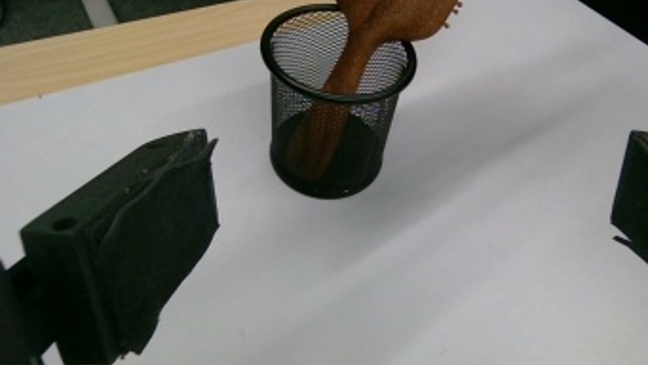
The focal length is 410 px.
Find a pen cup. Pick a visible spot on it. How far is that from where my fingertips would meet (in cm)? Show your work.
Where the fingertips would meet: at (424, 152), depth ≈ 11.2 cm
Pen cup: at (327, 166), depth ≈ 26.2 cm
Ahead = object depth - fingertip depth = 26.2 - 11.2 = 15.0 cm
Right of the fingertips ≈ -4.8 cm
Down from the fingertips ≈ 1.2 cm
Distance = sqrt(ahead^2 + right^2 + down^2) = sqrt(15.0^2 + (-4.8)^2 + 1.2^2) = 15.8 cm
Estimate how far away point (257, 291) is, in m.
0.236
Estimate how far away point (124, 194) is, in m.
0.064
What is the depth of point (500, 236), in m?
0.292
